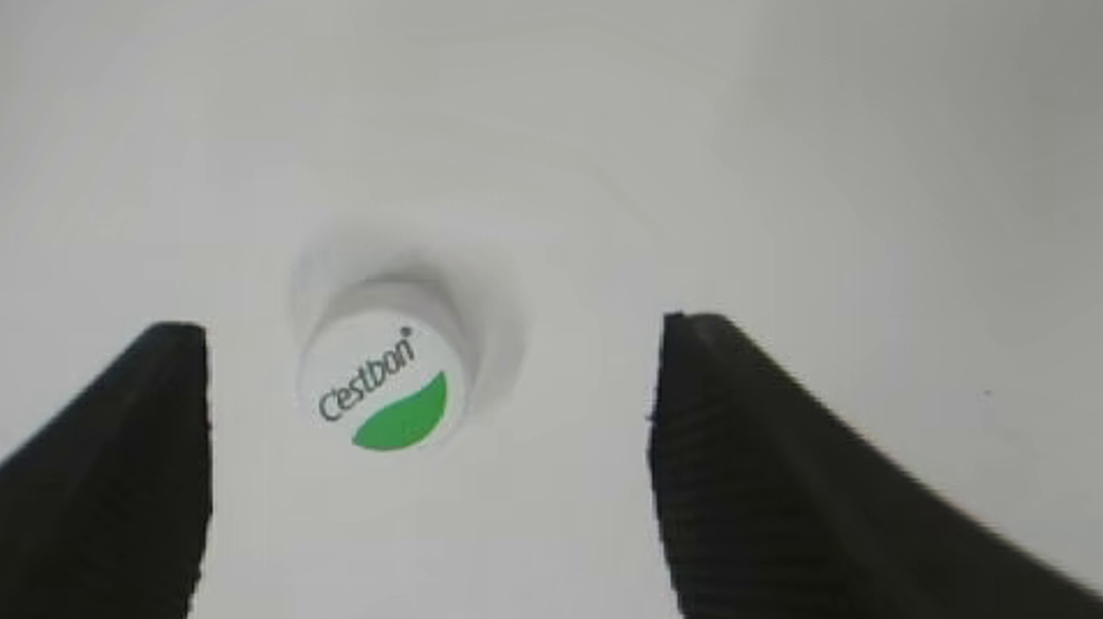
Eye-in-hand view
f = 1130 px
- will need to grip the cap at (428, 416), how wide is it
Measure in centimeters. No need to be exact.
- 3 cm
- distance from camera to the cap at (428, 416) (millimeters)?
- 200 mm
